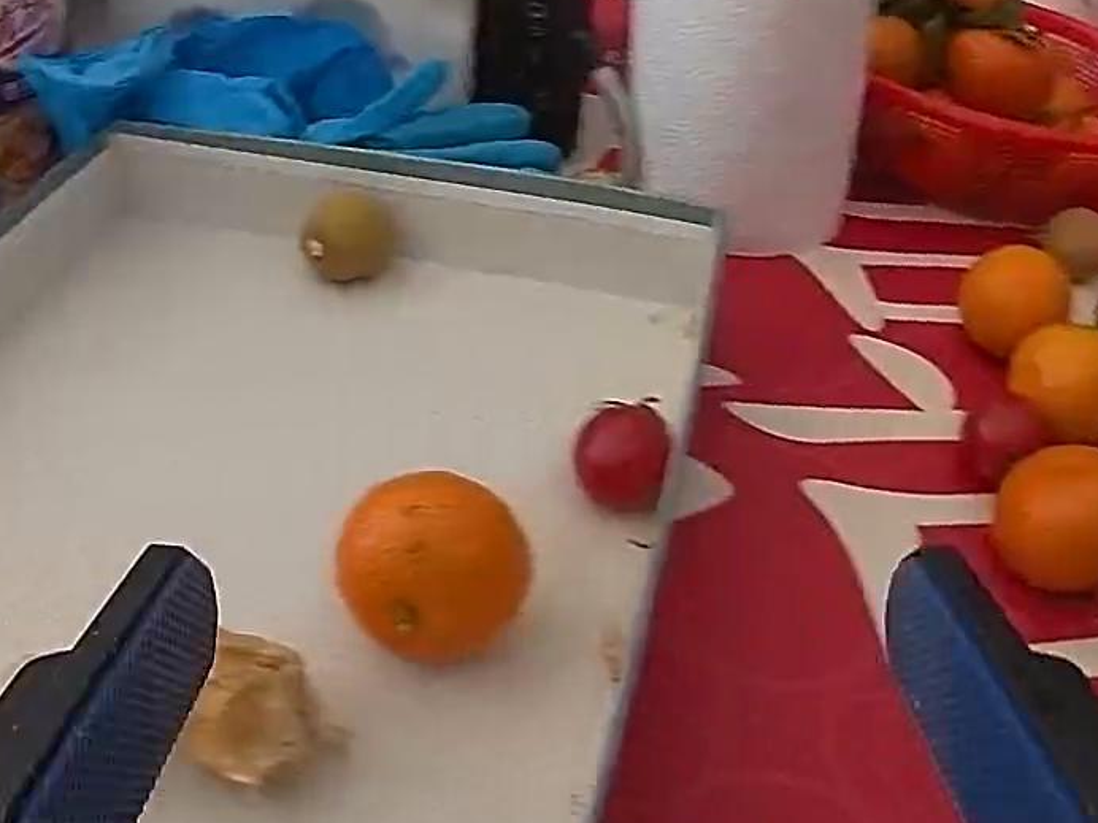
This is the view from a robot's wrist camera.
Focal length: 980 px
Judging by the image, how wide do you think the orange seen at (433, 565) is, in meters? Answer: 0.036
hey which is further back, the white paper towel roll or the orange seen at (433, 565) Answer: white paper towel roll
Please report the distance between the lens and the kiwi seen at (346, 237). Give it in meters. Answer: 0.278
